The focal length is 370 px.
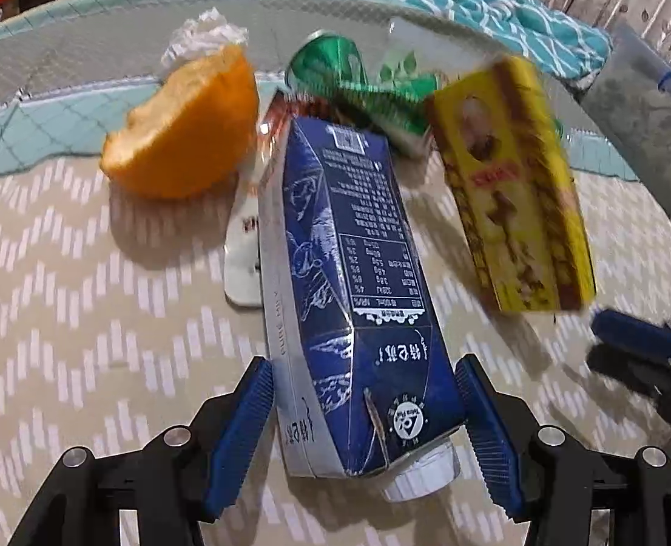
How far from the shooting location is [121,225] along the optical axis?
0.164 metres

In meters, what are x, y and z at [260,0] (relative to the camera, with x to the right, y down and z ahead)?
(-0.104, -0.348, 0.378)

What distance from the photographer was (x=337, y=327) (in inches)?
3.76

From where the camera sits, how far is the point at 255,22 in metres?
0.335

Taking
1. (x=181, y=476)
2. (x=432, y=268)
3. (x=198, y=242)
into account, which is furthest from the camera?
(x=432, y=268)

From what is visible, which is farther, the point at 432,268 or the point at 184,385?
the point at 432,268

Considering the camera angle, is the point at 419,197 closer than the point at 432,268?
No

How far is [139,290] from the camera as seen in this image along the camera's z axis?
150mm

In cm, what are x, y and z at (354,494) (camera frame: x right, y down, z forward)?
(0.6, 8.8, 12.9)

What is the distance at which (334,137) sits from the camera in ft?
0.421

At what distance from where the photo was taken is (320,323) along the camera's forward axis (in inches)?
3.86

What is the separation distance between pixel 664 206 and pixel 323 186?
72.8 cm

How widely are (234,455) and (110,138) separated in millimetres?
168

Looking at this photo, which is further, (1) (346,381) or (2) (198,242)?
(2) (198,242)

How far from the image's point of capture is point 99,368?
12.9 centimetres

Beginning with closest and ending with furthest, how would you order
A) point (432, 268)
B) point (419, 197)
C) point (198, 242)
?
point (198, 242), point (432, 268), point (419, 197)

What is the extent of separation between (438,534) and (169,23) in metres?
0.465

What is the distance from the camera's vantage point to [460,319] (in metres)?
0.187

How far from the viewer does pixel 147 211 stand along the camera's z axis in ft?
0.565

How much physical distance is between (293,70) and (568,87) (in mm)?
706

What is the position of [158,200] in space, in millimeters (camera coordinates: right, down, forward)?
(-93, -37, 177)

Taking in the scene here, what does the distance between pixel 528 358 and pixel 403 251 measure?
0.405 feet

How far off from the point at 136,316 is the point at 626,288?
1.152 feet
